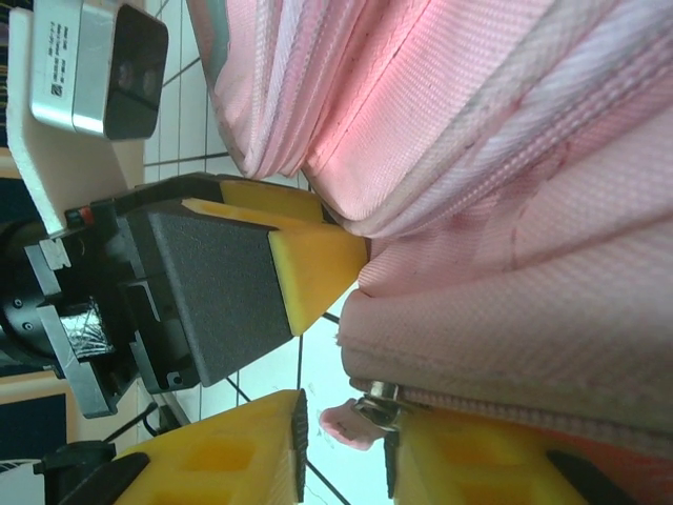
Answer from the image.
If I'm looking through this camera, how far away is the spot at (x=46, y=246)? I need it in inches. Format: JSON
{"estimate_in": 4.7}
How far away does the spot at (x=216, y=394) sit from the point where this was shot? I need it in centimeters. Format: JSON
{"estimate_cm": 40.4}
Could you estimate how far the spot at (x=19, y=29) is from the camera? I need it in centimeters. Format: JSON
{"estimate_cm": 12.2}
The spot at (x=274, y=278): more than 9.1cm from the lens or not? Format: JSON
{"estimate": true}
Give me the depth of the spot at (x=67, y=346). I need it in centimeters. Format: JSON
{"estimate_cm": 12.3}
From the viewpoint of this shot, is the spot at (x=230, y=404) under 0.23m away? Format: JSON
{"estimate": false}
